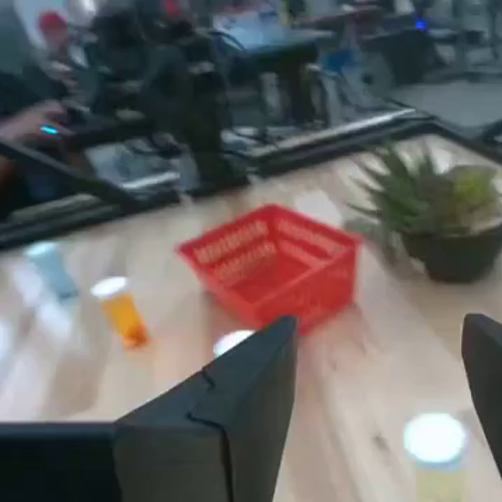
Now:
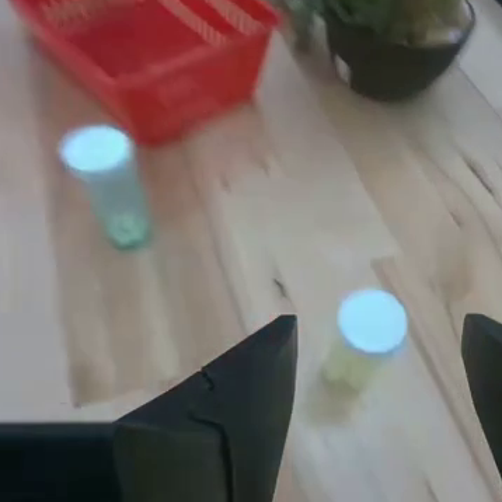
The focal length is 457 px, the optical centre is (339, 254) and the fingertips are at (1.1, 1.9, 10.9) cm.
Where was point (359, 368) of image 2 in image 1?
[432, 483]
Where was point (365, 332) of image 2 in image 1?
[427, 446]
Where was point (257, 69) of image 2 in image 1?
[351, 279]
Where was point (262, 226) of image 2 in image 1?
[364, 395]
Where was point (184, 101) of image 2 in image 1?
[299, 310]
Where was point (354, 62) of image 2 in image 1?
[425, 259]
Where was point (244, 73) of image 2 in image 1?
[341, 283]
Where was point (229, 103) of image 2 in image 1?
[335, 308]
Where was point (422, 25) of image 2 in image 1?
[467, 220]
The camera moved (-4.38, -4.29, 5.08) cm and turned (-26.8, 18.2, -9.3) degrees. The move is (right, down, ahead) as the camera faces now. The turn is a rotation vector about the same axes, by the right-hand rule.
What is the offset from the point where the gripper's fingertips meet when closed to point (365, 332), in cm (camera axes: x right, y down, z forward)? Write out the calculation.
In image 1: (427, 446)
Lens distortion: small
Without the rotation = (427, 446) rotated by (26.8, -18.2, 9.3) degrees = (265, 220)
Shift in y = 220 - 332 = -112 px
Pixels from centre = 220 - 254 = -34 px
Depth = (focal length · move down - pixels from centre · move ahead) / shift = (457 · (-4.29) - (-34) · 5.08) / (-112) = (-1960.53 - (-172.72)) / (-112) = -1787.81 / (-112) = 16.0 cm
Right of the camera = (x - centre x) · depth / focal length = (365 - 339) · 16.0 / 457 = 0.9 cm
Down from the camera = (y - centre y) · depth / focal length = (332 - 254) · 16.0 / 457 = 2.7 cm
Offset = (right, down, depth) - fingertips = (0.9, 2.7, 16.0) - (1.1, 1.9, 10.9) = (-0.2, 0.8, 5.1) cm
Would closing now pinch that exact spot? no
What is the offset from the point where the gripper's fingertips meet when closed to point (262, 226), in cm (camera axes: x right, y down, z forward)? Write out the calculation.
In image 1: (364, 395)
Lens distortion: small
Without the rotation = (364, 395) rotated by (26.8, -18.2, 9.3) degrees = (210, 166)
Shift in y = 166 - 226 = -60 px
Pixels from centre = 166 - 254 = -88 px
Depth = (focal length · move down - pixels from centre · move ahead) / shift = (457 · (-4.29) - (-88) · 5.08) / (-60) = (-1960.53 - (-447.04)) / (-60) = -1513.49 / (-60) = 25.2 cm
Right of the camera = (x - centre x) · depth / focal length = (262 - 339) · 25.2 / 457 = -4.2 cm
Down from the camera = (y - centre y) · depth / focal length = (226 - 254) · 25.2 / 457 = -1.5 cm
Offset = (right, down, depth) - fingertips = (-4.2, -1.5, 25.2) - (1.1, 1.9, 10.9) = (-5.3, -3.4, 14.3) cm
Would closing now pinch that exact spot? no
